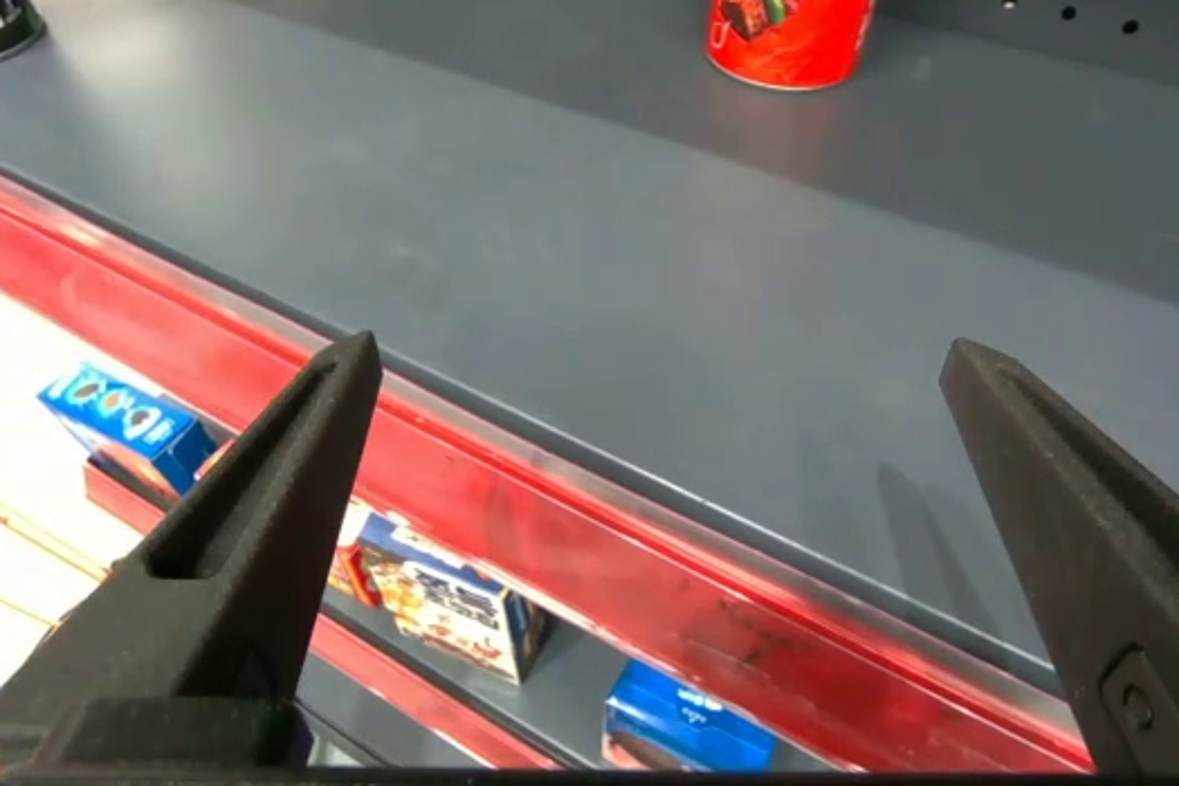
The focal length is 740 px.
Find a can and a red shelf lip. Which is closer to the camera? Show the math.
Can: pixel (784, 21), depth ≈ 27.6 cm
Red shelf lip: pixel (870, 692), depth ≈ 15.5 cm
Depths: 15.5 < 27.6
Answer: red shelf lip
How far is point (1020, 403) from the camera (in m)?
0.105
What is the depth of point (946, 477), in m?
0.174
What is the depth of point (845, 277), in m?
0.216
